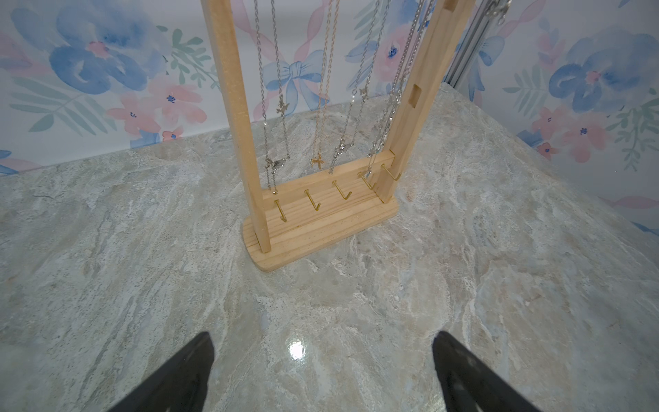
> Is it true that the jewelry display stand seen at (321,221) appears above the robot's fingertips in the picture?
Yes.
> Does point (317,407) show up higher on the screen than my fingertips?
No.
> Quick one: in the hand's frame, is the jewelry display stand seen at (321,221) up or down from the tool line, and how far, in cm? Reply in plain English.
Shift 8.6 centimeters down.
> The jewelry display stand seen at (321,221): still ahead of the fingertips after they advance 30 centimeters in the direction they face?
No
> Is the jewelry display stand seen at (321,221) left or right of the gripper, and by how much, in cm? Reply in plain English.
From here, 0.6 centimeters left.
